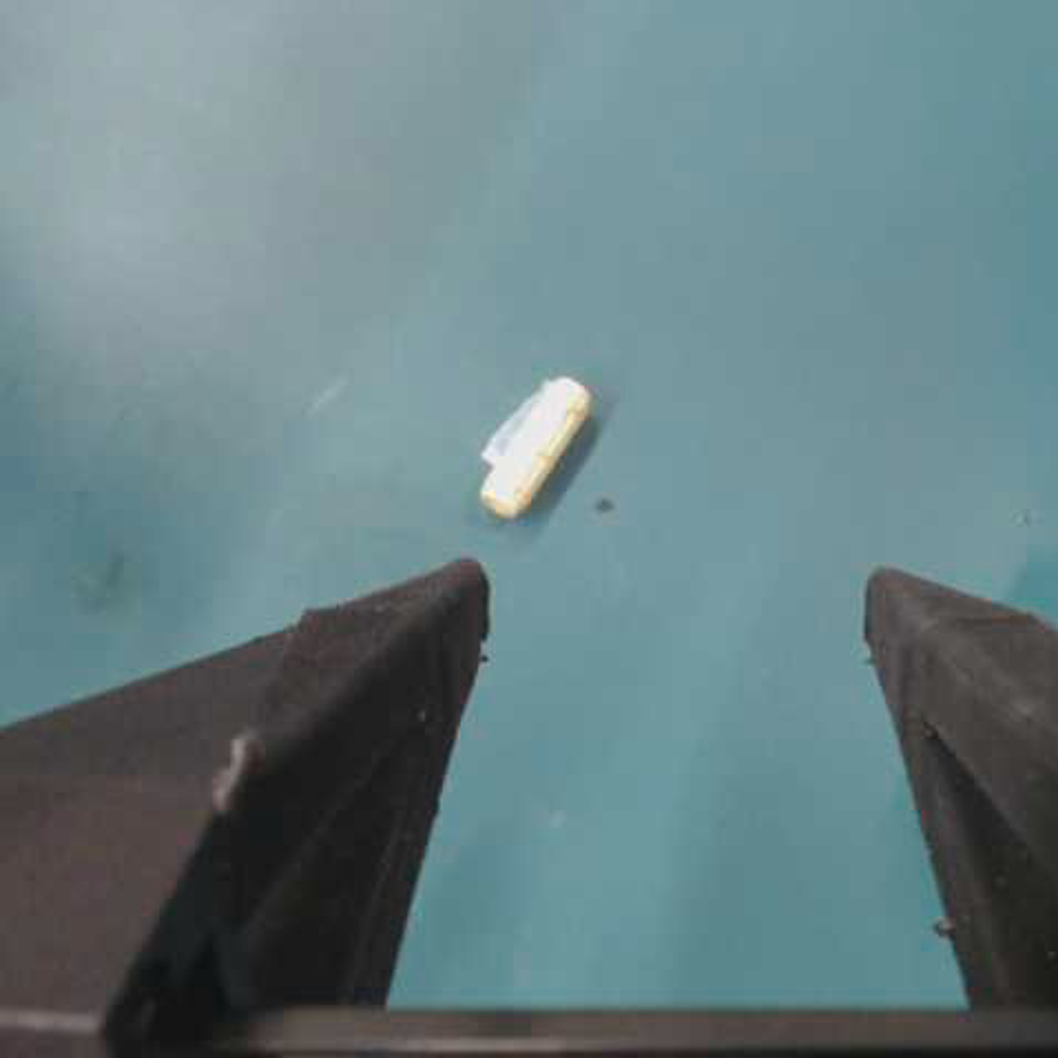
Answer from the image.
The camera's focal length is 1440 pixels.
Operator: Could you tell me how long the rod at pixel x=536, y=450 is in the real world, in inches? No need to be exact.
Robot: about 1 in
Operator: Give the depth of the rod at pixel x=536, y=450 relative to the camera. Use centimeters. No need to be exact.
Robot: about 24 cm
